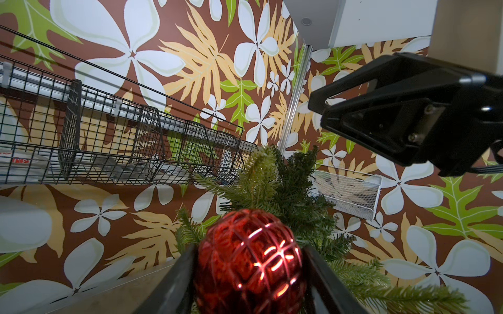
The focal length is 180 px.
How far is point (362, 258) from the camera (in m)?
0.695
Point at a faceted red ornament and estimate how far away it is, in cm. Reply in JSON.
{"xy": [249, 278], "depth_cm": 6.5}
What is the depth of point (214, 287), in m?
0.068
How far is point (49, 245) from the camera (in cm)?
34.2
